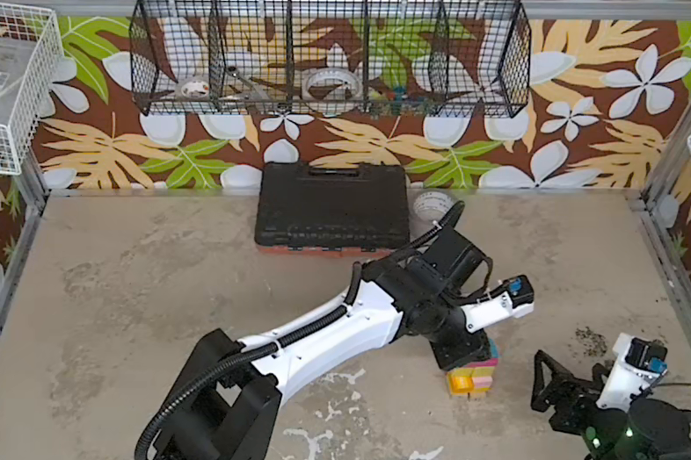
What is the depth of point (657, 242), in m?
1.20
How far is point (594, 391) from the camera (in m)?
0.74
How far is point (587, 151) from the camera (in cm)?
119.2
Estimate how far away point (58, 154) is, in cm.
121.2
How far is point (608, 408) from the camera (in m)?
0.74
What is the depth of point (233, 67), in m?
1.01
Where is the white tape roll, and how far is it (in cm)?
(328, 83), 100.8 cm
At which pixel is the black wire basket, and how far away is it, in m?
(219, 42), 0.988 m
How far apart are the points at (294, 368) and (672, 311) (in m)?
0.79
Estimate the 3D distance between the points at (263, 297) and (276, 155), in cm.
28.4
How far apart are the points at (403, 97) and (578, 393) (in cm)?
49.7
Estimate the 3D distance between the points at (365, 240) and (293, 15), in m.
0.38
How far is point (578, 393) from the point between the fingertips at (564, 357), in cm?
10.8
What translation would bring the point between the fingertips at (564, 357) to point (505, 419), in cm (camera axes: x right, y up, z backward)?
-4.8, -10.6, -10.2
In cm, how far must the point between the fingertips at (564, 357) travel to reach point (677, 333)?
32.7
